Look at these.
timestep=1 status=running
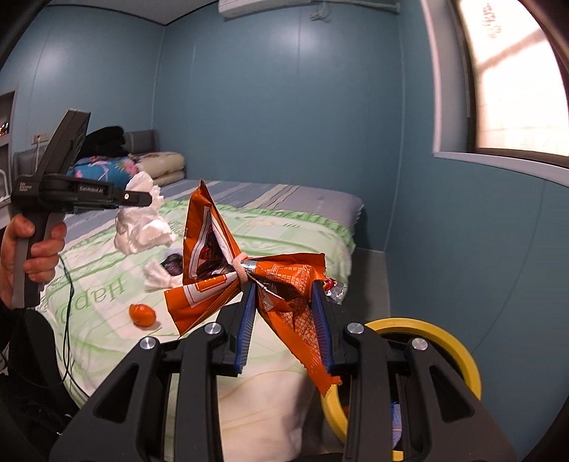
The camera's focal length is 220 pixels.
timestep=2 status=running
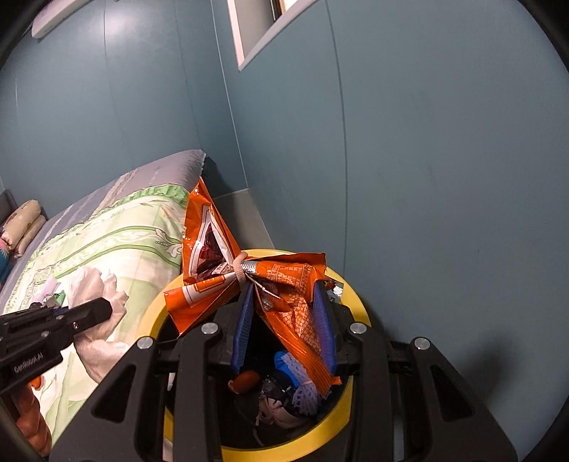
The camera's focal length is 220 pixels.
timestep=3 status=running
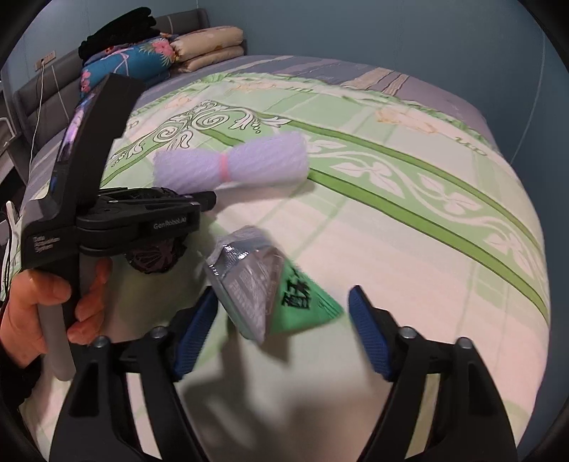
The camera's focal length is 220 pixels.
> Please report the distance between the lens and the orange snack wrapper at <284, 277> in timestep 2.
Somewhere near 0.122 m.
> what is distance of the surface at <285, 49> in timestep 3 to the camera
Roughly 1.189 m.
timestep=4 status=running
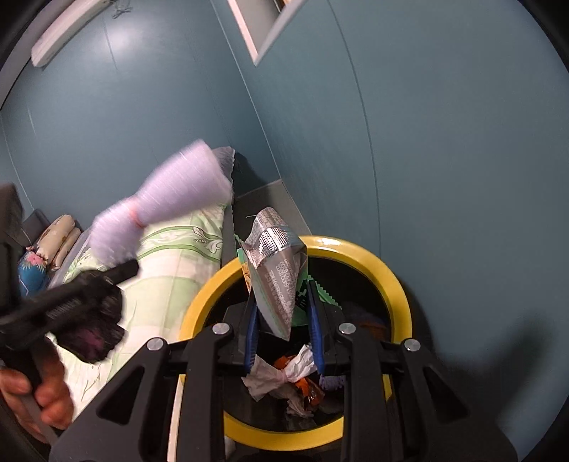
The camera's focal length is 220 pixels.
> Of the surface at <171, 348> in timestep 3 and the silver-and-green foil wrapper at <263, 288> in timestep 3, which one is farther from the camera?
The silver-and-green foil wrapper at <263, 288> in timestep 3 sits farther back.
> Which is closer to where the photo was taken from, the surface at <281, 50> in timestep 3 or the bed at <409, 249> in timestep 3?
It looks like the bed at <409, 249> in timestep 3 is nearer.
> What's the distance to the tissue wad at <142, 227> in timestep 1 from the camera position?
Estimated at 0.204 m.
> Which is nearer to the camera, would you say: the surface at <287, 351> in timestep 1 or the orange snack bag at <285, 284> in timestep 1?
The orange snack bag at <285, 284> in timestep 1 is nearer.
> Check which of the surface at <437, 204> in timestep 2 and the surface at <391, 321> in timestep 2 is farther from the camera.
I think the surface at <391, 321> in timestep 2.
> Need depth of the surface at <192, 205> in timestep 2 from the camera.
The camera is 0.144 m from the surface at <192, 205> in timestep 2.
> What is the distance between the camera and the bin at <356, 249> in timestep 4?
Around 0.260 m.
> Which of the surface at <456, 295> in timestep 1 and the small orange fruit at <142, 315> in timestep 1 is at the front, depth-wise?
The small orange fruit at <142, 315> in timestep 1 is closer to the camera.
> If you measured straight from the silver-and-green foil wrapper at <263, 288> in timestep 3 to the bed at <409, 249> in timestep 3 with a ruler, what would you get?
Estimated: 0.114 m.
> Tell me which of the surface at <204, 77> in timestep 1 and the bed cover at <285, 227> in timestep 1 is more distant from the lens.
That's the surface at <204, 77> in timestep 1.
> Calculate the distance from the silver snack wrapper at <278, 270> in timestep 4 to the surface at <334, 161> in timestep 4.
Estimated: 0.328 m.
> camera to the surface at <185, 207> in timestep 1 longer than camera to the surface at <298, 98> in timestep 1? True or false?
false
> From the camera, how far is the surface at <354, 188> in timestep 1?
Approximately 1.669 m.
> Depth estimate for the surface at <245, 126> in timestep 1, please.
Estimated at 1.790 m.
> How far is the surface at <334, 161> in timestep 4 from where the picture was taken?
About 0.376 m.
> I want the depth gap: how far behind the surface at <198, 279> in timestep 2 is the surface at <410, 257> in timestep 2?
by 0.033 m
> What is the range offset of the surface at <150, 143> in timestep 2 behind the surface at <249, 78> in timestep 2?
The surface at <150, 143> in timestep 2 is 0.766 m farther back.
